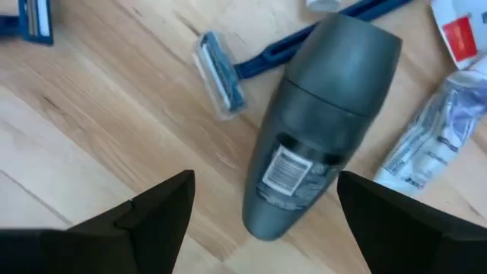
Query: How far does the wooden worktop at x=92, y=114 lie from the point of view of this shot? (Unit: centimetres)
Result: Approximately 14.0 cm.
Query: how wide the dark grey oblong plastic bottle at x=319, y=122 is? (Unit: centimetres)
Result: My estimate is 4.3 cm.
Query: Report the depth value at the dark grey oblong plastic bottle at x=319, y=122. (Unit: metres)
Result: Depth: 0.100 m.
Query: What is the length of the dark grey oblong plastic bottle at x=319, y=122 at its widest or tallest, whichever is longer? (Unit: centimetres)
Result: 11.1 cm end to end.
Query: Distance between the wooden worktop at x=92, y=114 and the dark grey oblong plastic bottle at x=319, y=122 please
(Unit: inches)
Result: It comes to 4.9 in.
